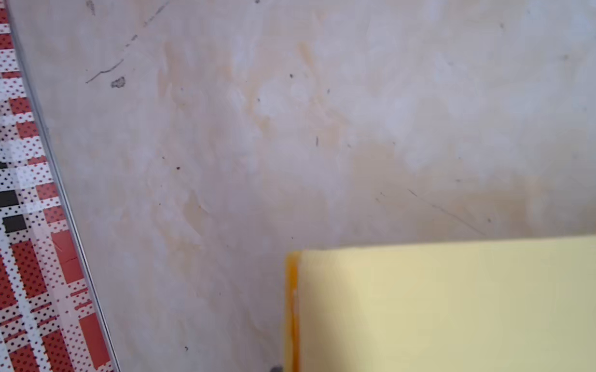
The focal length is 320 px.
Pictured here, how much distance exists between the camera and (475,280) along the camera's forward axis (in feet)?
0.234

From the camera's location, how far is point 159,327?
35.6 cm

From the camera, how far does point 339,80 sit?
22.7 centimetres

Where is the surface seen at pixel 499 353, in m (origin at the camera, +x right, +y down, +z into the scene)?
(0.039, 0.030, 0.062)

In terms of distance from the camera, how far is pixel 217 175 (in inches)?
11.36

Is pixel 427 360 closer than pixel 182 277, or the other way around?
pixel 427 360

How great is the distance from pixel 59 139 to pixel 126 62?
14.8 centimetres

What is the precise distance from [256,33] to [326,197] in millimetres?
128

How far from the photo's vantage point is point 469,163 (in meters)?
0.197

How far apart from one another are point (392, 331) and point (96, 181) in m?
0.392

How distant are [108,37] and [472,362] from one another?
384mm

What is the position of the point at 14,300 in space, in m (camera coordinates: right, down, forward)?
(-0.339, 0.129, 0.389)

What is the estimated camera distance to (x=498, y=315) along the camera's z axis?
6.6cm

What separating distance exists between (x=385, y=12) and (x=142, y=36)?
0.222 meters

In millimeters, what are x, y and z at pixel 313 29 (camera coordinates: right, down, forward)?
(11, -101, 231)

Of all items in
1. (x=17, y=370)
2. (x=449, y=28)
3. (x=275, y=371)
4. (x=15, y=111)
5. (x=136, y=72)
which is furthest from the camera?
(x=15, y=111)

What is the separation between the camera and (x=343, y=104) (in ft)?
0.748

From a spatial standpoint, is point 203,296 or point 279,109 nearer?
point 279,109

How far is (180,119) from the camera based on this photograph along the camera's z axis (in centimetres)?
30.0

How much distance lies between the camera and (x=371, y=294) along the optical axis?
2.75 inches

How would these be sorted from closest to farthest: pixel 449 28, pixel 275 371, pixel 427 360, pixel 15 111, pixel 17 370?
pixel 427 360
pixel 275 371
pixel 449 28
pixel 17 370
pixel 15 111

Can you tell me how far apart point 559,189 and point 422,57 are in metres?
0.104

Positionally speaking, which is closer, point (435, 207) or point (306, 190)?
point (435, 207)
